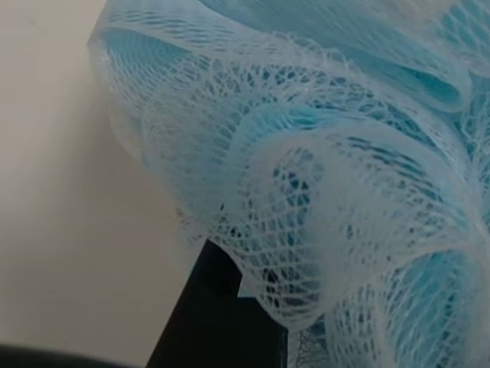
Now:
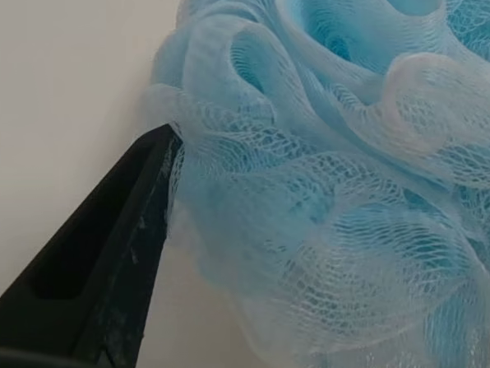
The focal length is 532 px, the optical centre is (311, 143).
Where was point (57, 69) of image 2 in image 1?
[6, 49]
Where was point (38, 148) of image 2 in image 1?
out of view
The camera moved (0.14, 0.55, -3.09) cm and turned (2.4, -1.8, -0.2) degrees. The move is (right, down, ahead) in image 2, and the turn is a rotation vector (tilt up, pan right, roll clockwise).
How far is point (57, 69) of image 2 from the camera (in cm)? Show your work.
Match in image 1: (6, 49)
Lens distortion: small
Corrected for the turn = (6, 49) rotated by (-2.4, 1.8, 0.2) degrees = (30, 72)
Disparity in x = 30 − 57 = -27 px
Pixels from centre = 30 − 311 = -281 px
Depth = (focal length × move right − pixels from centre × move ahead) / disparity = (532 × 0.14 − (-281) × (-3.09)) / (-27) = (74.48 − 868.29) / (-27) = -793.81 / (-27) = 29.4 cm
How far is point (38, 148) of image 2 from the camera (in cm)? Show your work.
Match in image 1: out of view, so can't triangulate
Depth by eye ≈ 28.1 cm
